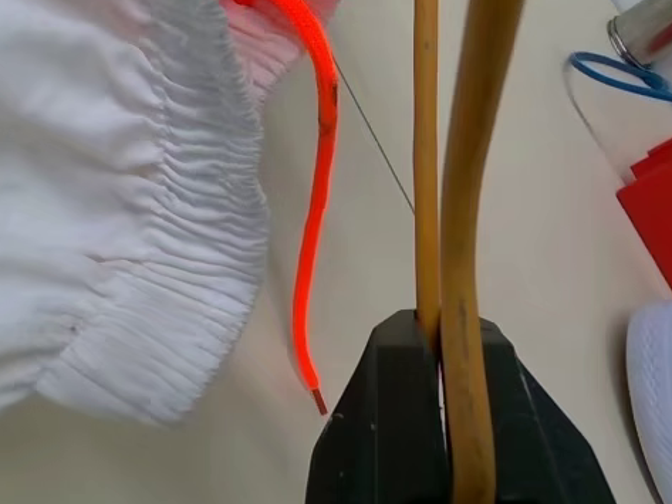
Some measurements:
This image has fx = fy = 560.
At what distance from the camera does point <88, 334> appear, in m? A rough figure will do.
0.09 meters

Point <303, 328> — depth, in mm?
201 millimeters

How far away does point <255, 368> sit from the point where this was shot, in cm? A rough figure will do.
19 centimeters

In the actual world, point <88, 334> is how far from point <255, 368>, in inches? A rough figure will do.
4 inches

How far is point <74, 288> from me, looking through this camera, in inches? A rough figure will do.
4 inches

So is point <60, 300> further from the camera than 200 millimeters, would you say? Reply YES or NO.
NO

